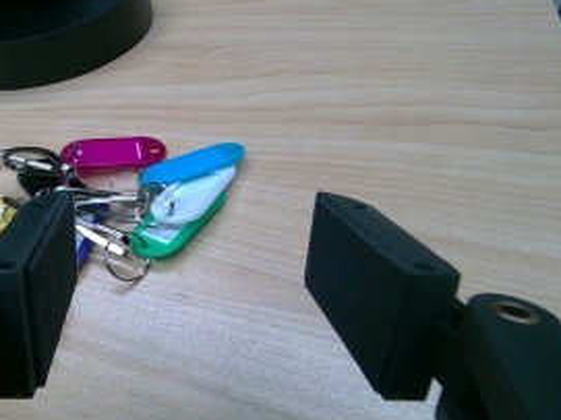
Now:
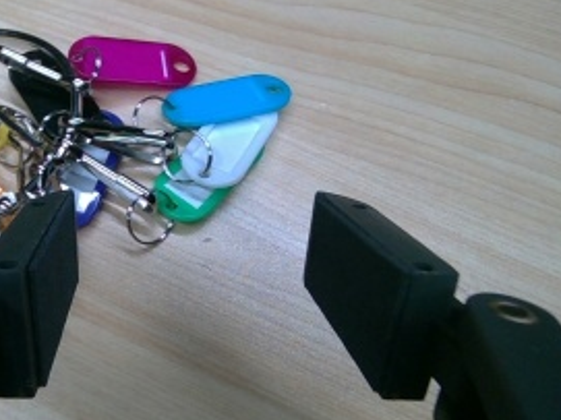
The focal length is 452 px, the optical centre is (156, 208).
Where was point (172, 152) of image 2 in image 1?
[144, 205]
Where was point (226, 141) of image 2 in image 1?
[190, 191]
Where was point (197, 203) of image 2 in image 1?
[168, 241]
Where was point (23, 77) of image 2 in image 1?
[28, 177]
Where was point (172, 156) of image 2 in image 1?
[146, 211]
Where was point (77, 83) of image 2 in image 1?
[64, 168]
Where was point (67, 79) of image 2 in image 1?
[56, 167]
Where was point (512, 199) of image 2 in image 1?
[472, 198]
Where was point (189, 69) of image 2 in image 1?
[160, 150]
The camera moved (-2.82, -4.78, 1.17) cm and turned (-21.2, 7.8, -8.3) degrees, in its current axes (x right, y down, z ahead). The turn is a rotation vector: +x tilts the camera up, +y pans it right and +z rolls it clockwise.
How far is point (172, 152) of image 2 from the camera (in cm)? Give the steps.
Same point in image 1: (144, 205)
Lens distortion: small
Corrected for the turn = (144, 205) rotated by (21.2, -7.8, 8.3) degrees = (92, 22)
Parallax in y = 22 - 152 = -130 px
Pixels from centre = 22 - 208 = -186 px
Depth = (focal length · move down - pixels from centre · move ahead) / parallax = (452 · (-4.78) - (-186) · 1.17) / (-130) = (-2160.56 - (-217.62)) / (-130) = -1942.94 / (-130) = 14.9 cm
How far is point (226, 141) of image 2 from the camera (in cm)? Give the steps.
Same point in image 1: (190, 191)
Lens distortion: small
Corrected for the turn = (190, 191) rotated by (21.2, -7.8, 8.3) degrees = (143, 14)
Parallax in y = 14 - 141 = -127 px
Pixels from centre = 14 - 208 = -194 px
Depth = (focal length · move down - pixels from centre · move ahead) / parallax = (452 · (-4.78) - (-194) · 1.17) / (-127) = (-2160.56 - (-226.98)) / (-127) = -1933.58 / (-127) = 15.2 cm
